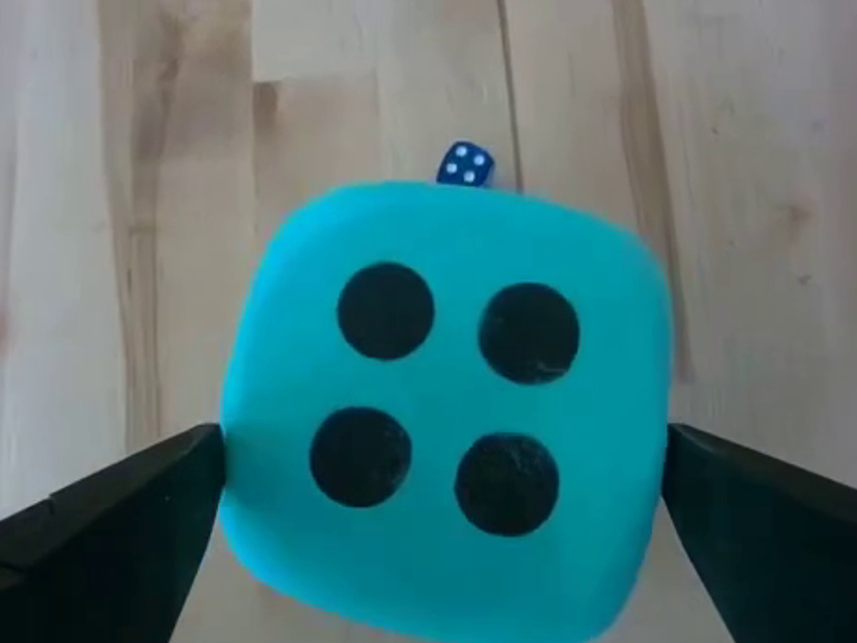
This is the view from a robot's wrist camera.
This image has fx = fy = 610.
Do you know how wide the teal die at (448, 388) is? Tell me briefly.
Best guess: 74 mm.
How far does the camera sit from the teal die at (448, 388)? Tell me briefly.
Looks like 99 mm.
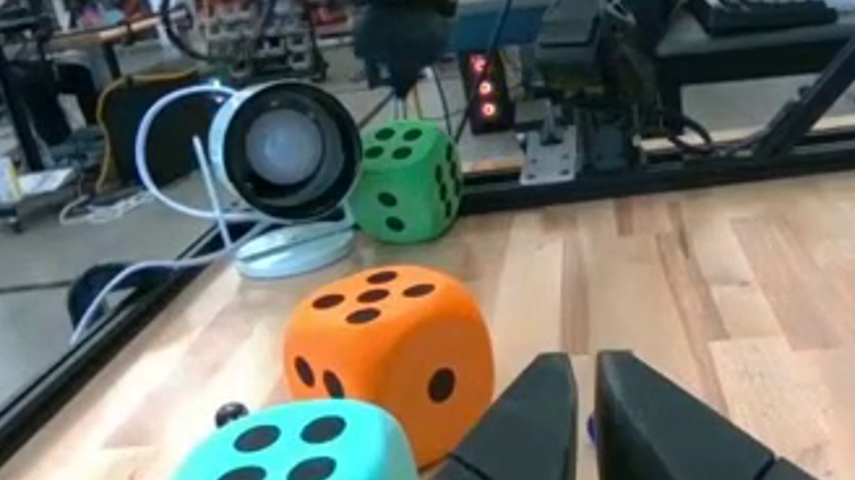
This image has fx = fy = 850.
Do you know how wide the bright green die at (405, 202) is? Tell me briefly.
Best guess: 86 mm.
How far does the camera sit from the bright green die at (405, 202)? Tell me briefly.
Looks like 688 mm.
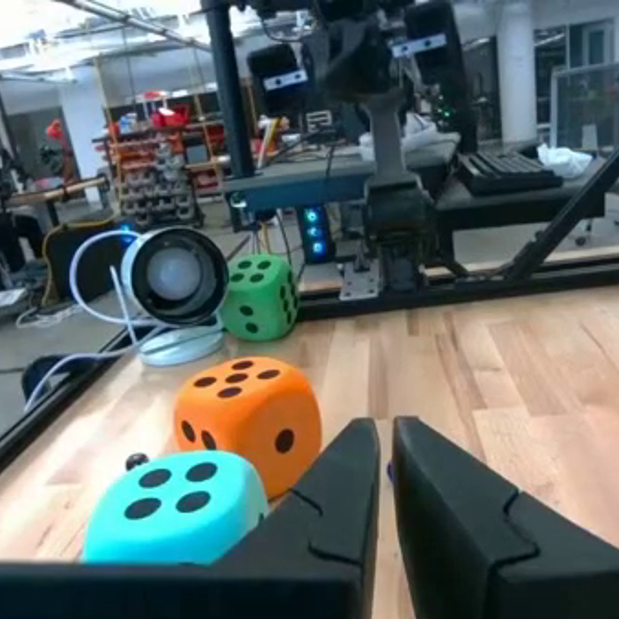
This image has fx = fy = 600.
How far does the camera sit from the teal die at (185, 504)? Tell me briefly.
Looks like 286 mm.
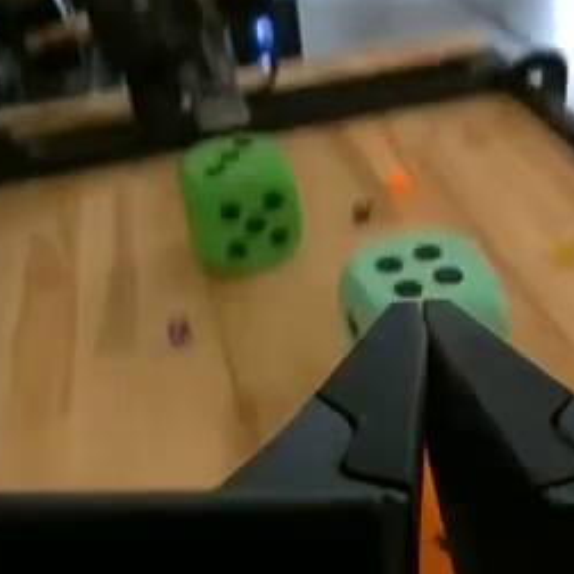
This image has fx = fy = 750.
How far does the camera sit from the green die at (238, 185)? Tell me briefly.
Looks like 530 mm.
